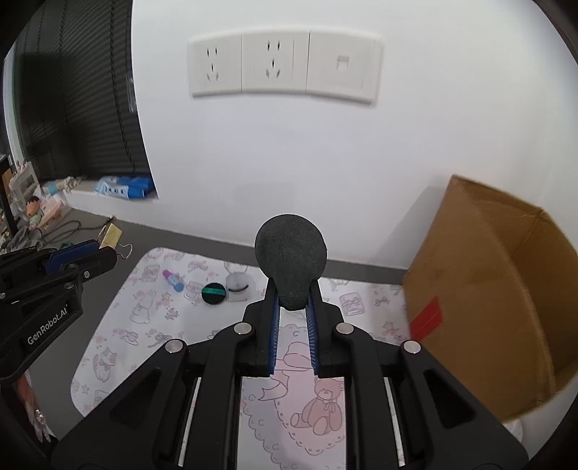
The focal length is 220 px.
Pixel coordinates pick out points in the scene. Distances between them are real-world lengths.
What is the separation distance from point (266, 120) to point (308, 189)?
12.2cm

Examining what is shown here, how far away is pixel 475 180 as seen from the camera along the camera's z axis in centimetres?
25.6

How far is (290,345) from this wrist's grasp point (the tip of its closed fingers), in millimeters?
209

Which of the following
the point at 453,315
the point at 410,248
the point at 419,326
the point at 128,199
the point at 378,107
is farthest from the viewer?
the point at 128,199

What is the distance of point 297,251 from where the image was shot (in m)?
0.117

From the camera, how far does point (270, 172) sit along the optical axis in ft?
1.087

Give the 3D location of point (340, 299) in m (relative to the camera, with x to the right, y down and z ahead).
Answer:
(0.084, 0.118, 0.354)

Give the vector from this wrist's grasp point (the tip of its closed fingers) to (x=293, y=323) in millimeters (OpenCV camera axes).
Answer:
(4, 108, 190)

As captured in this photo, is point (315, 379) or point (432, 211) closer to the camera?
point (315, 379)

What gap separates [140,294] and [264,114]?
14.74 inches

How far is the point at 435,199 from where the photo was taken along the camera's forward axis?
0.297m

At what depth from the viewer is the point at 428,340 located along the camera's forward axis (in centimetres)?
23.2

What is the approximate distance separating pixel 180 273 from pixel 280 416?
0.991ft

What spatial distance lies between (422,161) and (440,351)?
0.841ft

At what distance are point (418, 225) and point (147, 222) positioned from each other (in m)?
0.587

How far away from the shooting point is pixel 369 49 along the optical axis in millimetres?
188

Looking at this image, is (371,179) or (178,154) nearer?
(371,179)

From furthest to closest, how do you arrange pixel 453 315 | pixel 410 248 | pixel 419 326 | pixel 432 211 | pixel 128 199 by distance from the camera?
pixel 128 199 → pixel 410 248 → pixel 432 211 → pixel 419 326 → pixel 453 315

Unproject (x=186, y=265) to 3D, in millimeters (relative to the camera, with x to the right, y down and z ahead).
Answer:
(-202, 72, 396)

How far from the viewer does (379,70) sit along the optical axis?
20.4 cm

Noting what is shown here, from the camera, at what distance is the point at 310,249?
11.7 centimetres

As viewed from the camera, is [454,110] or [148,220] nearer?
[454,110]

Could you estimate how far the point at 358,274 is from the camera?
0.396 m

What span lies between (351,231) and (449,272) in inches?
7.24

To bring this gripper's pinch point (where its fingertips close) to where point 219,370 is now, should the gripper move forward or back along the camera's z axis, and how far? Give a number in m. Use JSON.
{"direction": "back", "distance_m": 0.076}

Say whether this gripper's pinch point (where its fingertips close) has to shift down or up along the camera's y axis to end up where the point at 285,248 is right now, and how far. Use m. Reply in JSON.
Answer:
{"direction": "up", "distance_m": 0.026}

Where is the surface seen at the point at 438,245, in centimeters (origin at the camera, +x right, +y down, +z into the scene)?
(20.8, 2.4, 26.3)
